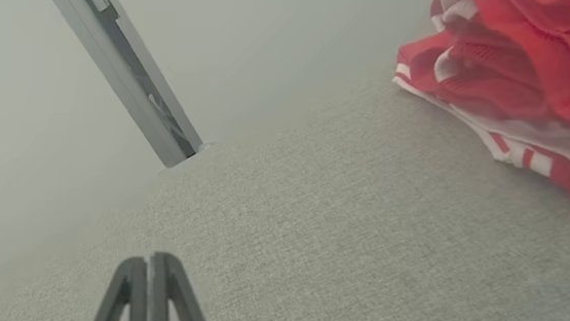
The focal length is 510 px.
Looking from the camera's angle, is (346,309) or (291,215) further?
(291,215)

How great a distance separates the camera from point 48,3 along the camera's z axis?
2.156ft

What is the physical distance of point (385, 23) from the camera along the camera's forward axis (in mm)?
771

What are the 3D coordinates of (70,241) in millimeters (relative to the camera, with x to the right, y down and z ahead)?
(-191, 71, 427)

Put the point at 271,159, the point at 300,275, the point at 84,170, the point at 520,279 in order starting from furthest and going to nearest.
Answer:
the point at 84,170, the point at 271,159, the point at 300,275, the point at 520,279

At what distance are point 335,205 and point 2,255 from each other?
72.6cm

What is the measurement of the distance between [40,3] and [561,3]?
0.62m

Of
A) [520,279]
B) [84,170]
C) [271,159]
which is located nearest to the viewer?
[520,279]

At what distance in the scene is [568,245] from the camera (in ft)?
0.74

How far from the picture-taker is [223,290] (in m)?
0.28

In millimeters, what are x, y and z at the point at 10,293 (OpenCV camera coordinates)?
(-231, 112, 386)

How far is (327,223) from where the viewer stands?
0.955ft

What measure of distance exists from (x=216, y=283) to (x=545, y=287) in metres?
0.15

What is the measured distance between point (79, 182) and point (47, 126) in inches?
4.15

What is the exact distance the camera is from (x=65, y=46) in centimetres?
68.4

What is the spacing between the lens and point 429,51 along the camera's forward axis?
1.125ft

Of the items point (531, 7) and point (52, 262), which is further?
point (52, 262)

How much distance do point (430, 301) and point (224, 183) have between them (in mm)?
195

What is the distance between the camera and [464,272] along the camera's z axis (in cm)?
23.2

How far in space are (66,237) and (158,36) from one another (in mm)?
365

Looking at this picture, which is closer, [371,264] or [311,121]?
[371,264]

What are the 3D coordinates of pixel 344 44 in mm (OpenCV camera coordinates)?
(76, -157, 773)

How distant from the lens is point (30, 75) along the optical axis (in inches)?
27.08
